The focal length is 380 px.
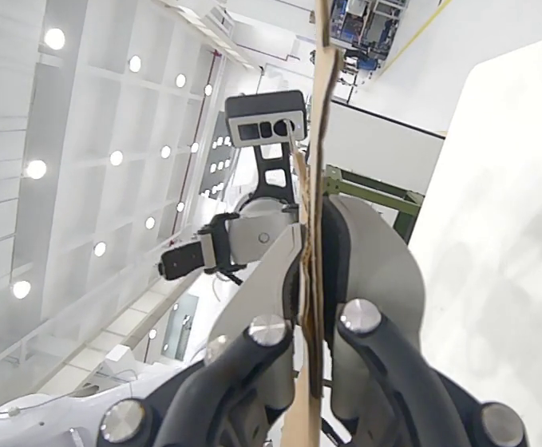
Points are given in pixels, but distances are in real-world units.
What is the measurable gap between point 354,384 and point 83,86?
544.2cm

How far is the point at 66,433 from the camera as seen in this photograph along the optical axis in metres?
0.54

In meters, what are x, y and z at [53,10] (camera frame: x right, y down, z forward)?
(-2.283, -2.238, 4.178)

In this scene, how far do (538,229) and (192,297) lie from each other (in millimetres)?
6612

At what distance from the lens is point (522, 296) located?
0.31 metres

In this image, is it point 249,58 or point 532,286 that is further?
point 249,58

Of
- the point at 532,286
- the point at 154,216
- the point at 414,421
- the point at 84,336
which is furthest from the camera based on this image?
the point at 154,216

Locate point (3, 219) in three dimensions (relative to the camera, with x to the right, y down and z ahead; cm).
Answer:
(-301.3, -5.5, 467.7)

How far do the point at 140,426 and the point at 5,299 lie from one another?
5.68m

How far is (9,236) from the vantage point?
479.7 cm

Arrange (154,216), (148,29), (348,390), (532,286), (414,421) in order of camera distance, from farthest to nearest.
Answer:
1. (154,216)
2. (148,29)
3. (532,286)
4. (348,390)
5. (414,421)

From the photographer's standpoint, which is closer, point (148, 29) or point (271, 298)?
point (271, 298)

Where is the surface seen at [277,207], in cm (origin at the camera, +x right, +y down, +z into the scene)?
(0.6, -1.6, 33.6)

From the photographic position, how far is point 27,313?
5.11 m

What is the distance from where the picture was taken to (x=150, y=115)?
5985 mm

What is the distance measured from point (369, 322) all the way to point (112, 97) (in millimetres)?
5775

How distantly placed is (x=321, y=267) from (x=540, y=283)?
282 millimetres

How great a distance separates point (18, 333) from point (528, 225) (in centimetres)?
595.2

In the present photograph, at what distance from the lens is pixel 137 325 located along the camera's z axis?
6187mm

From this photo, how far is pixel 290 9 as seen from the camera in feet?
15.21

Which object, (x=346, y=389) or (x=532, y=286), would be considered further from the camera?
(x=532, y=286)

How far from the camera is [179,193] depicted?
725.0 centimetres

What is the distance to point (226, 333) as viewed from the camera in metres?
0.09
